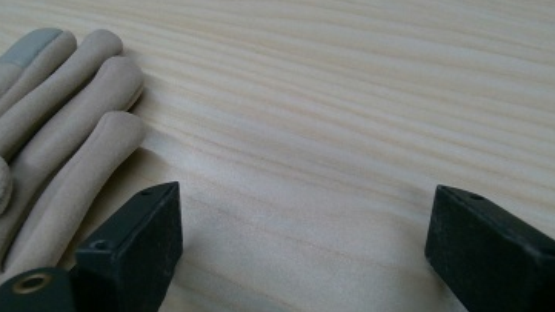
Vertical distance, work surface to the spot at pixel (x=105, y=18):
0.0 cm
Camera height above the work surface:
10.5 cm
